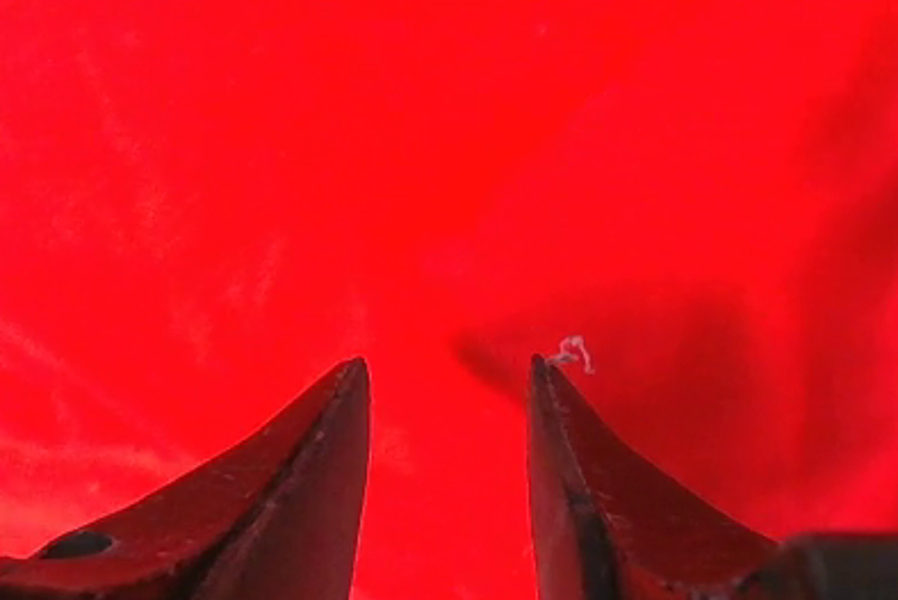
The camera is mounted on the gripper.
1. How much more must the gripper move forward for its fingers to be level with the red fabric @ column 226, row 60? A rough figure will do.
Close to 0.04 metres.
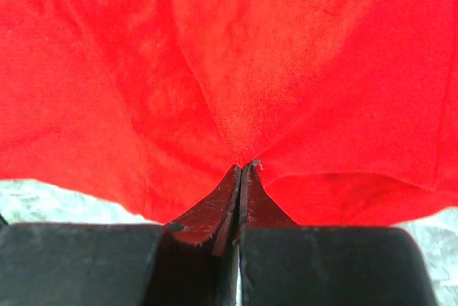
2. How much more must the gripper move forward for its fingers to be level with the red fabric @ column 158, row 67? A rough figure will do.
Close to 0.10 metres.
